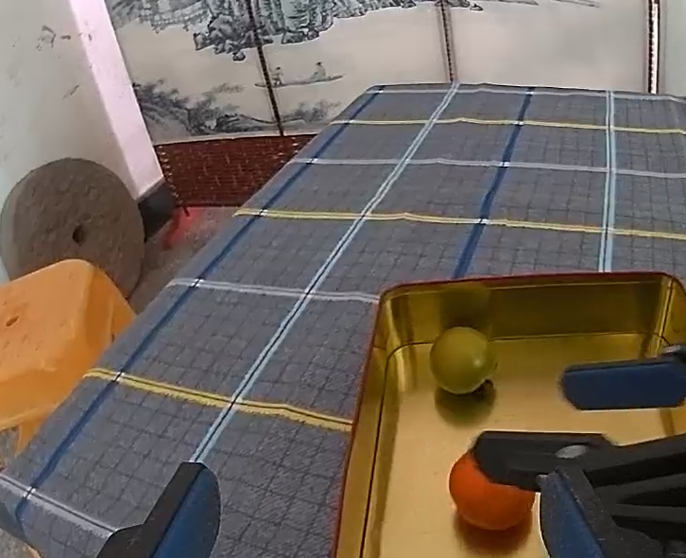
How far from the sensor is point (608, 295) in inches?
12.39

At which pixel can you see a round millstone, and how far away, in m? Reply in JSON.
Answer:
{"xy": [70, 228], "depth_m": 1.523}

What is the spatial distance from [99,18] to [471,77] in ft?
3.688

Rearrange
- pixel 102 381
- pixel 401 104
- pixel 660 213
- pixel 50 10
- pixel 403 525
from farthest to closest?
pixel 50 10
pixel 401 104
pixel 660 213
pixel 102 381
pixel 403 525

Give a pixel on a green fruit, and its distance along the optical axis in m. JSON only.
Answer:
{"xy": [462, 360], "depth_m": 0.307}

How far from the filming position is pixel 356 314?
0.400 metres

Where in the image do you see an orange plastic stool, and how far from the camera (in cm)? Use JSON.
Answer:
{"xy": [30, 356], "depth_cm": 73.1}

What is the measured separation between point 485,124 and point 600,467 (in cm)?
55.3

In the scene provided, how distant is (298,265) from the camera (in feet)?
1.529

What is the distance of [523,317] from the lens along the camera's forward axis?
336 mm

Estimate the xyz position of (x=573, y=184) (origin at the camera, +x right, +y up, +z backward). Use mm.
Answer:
(206, 87, -490)

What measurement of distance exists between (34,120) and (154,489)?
1.526m

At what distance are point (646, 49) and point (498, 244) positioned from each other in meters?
0.742

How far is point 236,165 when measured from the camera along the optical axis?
5.658ft

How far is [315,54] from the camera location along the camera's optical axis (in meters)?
1.392

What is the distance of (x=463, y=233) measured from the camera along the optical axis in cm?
45.9

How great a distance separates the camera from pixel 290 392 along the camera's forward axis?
0.353 m

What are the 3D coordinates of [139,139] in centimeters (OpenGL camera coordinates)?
(-66.6, 46.0, -178.4)

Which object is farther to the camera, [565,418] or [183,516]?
[565,418]

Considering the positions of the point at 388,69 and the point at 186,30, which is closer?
the point at 388,69
